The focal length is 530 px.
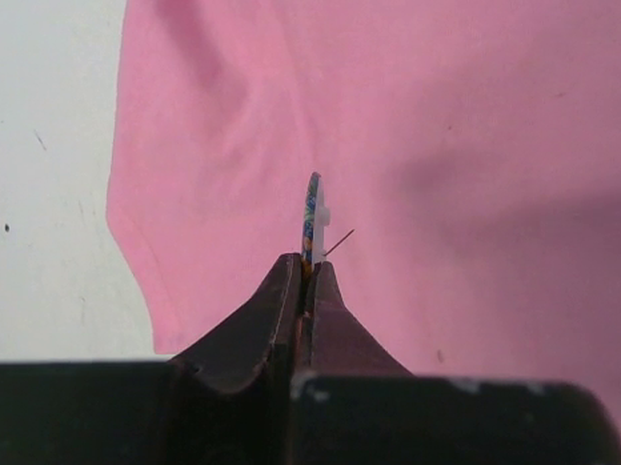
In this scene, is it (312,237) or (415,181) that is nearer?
(312,237)

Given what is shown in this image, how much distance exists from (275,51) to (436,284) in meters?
0.12

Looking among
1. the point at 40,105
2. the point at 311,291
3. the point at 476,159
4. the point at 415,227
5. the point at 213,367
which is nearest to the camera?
the point at 213,367

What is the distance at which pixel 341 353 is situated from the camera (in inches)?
3.28

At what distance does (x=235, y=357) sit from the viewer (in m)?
0.08

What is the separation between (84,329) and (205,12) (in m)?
0.24

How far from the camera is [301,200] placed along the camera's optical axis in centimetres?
24.3

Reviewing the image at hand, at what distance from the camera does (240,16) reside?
24.2 cm

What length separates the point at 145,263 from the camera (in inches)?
12.65

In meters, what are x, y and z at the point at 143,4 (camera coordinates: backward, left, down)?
(-0.243, 0.079, -0.107)

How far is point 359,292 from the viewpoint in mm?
235

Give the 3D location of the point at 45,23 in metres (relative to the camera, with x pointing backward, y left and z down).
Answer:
(-0.339, 0.173, -0.137)

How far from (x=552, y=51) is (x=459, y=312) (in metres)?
0.10

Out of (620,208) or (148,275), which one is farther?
(148,275)

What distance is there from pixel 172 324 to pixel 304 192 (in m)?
0.13

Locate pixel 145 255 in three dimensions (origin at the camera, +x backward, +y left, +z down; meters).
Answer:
(-0.320, 0.099, 0.014)

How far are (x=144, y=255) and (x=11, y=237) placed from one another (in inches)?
6.79

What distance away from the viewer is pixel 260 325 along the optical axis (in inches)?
3.77

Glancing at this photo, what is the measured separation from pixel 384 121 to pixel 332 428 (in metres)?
0.19

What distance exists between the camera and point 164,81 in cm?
25.6

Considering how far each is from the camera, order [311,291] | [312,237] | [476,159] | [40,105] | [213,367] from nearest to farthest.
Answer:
[213,367] → [311,291] → [312,237] → [476,159] → [40,105]

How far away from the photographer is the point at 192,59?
0.25 metres

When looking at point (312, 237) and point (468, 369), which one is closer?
point (312, 237)
